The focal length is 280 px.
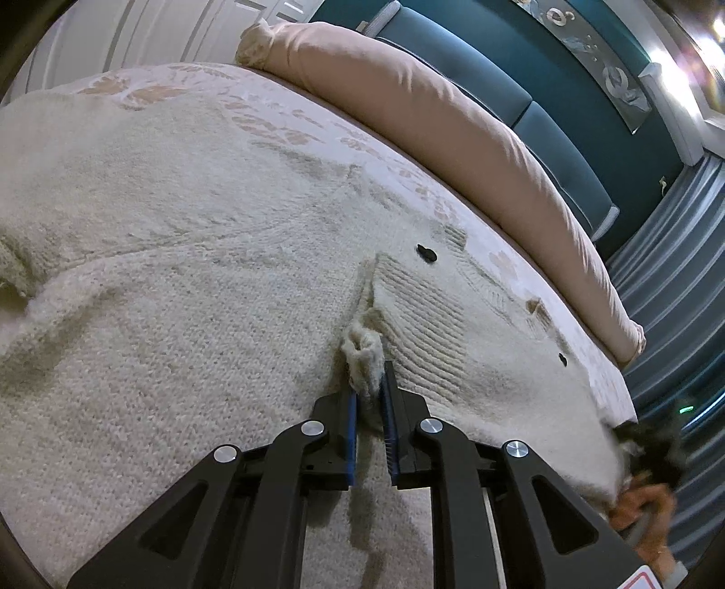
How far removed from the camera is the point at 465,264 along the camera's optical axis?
0.25 m

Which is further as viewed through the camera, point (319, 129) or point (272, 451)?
point (319, 129)

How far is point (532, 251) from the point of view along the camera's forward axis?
0.56 meters

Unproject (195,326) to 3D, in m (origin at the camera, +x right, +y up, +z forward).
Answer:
(-0.061, -0.009, 0.089)

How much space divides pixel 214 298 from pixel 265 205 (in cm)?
7.4

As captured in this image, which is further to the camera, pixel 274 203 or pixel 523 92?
pixel 523 92

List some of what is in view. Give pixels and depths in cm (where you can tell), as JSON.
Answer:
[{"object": "teal headboard", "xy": [558, 136], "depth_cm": 108.7}, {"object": "cream knit cardigan", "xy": [181, 317], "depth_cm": 8.8}, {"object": "long peach bolster", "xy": [431, 113], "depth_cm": 43.5}, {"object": "ribbed band", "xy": [422, 326]}, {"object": "pale bedspread", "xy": [272, 123], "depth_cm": 23.7}]

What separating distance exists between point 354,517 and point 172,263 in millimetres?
121

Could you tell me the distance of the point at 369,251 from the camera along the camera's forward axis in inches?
6.89

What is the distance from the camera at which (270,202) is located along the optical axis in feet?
0.51

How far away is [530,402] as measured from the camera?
17.1cm

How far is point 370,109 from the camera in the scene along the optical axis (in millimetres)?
444

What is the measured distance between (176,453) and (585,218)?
1965 mm

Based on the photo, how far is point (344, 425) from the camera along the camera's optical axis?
0.262ft

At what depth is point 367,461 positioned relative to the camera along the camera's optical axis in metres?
0.10

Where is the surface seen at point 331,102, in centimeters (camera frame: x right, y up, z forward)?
(-6.0, 39.1, 44.3)

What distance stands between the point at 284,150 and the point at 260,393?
0.20 metres
